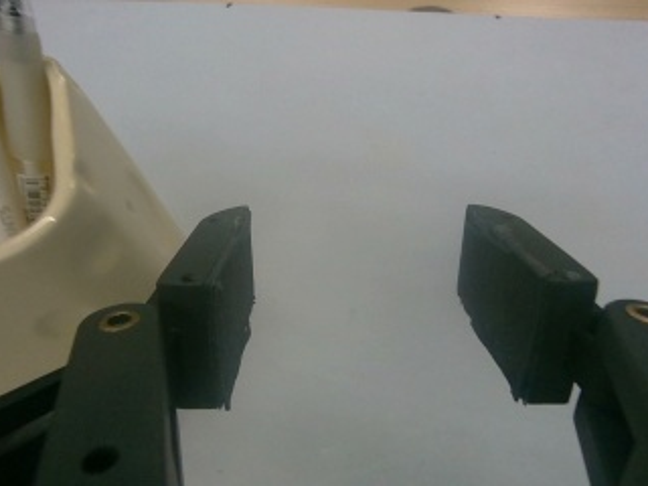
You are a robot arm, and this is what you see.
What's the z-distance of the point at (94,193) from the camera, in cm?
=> 11.2 cm, roughly.
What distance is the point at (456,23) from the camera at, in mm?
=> It's about 300 mm away.
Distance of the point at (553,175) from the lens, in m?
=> Roughly 0.223 m.
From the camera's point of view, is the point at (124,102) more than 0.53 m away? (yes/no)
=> No.
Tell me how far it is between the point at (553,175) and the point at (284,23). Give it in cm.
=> I get 21.7 cm.
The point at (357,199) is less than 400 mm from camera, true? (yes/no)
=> Yes.
